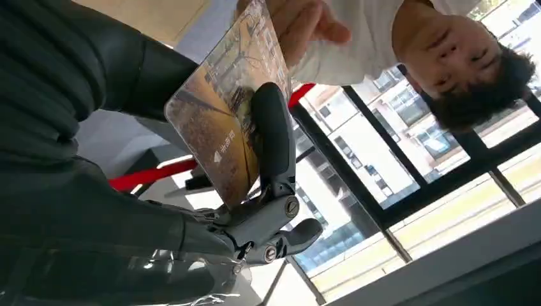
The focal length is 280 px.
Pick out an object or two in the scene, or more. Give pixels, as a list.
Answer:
- card (226, 114)

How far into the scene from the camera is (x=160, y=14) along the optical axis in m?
0.54
